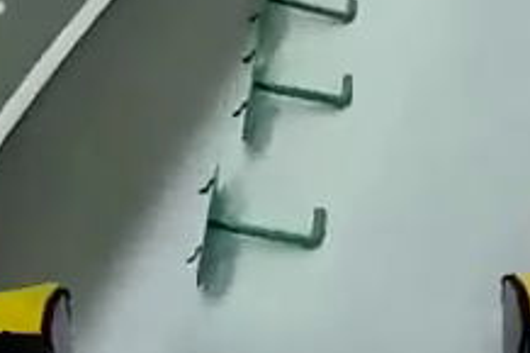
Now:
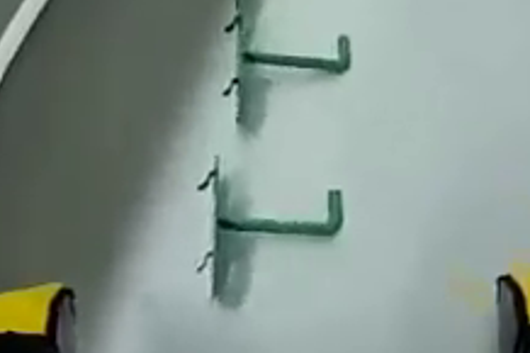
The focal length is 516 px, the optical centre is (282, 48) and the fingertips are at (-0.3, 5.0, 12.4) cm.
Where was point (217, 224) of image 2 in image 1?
[209, 223]
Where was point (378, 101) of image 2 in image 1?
[379, 131]
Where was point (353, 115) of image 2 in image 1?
[354, 143]
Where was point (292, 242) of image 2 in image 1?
[277, 250]
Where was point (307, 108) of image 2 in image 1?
[310, 135]
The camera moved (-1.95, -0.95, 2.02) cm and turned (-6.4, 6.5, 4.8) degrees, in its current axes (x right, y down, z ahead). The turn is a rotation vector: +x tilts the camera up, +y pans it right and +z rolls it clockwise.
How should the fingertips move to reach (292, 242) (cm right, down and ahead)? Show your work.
In image 1: (277, 250)
Lens distortion: large, but it has little effect on this depth
Corrected for the turn = (277, 250) rotated by (6.4, -6.5, -4.8) degrees = (234, 189)
Disparity in x = 234 − 292 = -58 px
Pixels from centre = 234 − 282 = -48 px
Depth = (focal length × move right − pixels from centre × move ahead) / disparity = (516 × (-1.95) − (-48) × 2.02) / (-58) = (-1006.2 − (-96.96)) / (-58) = -909.24 / (-58) = 15.7 cm
Right of the camera ≈ 0.3 cm
Down from the camera ≈ 6.2 cm
From the fingertips = (right, down, depth) − fingertips = (0.3, 6.2, 15.7) − (-0.3, 5.0, 12.4) = (0.6, 1.2, 3.3) cm
Would the fingertips close on that exact spot? no
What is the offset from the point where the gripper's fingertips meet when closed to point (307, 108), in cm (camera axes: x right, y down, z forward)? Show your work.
In image 1: (310, 135)
Lens distortion: small
Corrected for the turn = (310, 135) rotated by (6.4, -6.5, -4.8) degrees = (256, 76)
Disparity in x = 256 − 307 = -51 px
Pixels from centre = 256 − 282 = -26 px
Depth = (focal length × move right − pixels from centre × move ahead) / disparity = (516 × (-1.95) − (-26) × 2.02) / (-51) = (-1006.2 − (-52.52)) / (-51) = -953.68 / (-51) = 18.7 cm
Right of the camera = (x − centre x) × depth / focal length = (307 − 282) × 18.7 / 516 = 0.9 cm
Down from the camera = (y − centre y) × depth / focal length = (108 − 48) × 18.7 / 516 = 2.2 cm
From the fingertips = (right, down, depth) − fingertips = (0.9, 2.2, 18.7) − (-0.3, 5.0, 12.4) = (1.2, -2.8, 6.3) cm
Would the fingertips close on that exact spot? no
